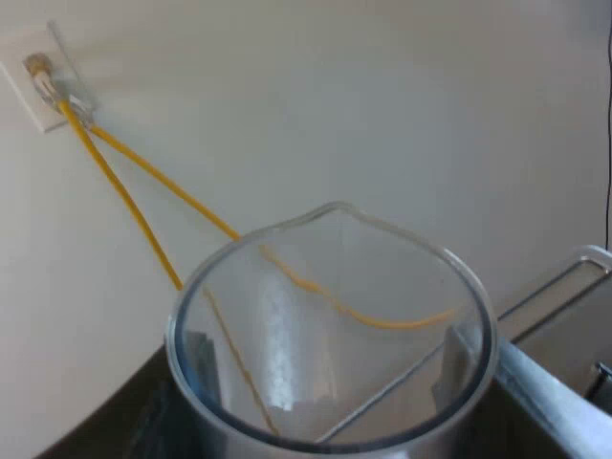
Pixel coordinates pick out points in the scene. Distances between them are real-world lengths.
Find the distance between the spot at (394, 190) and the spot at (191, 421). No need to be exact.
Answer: 99 cm
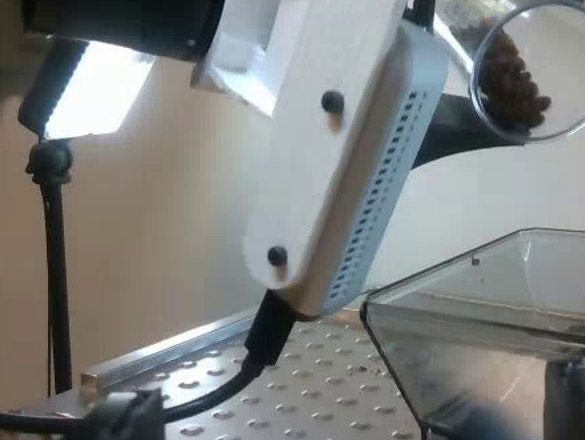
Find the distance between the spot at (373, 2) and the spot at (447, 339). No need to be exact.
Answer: 11 cm
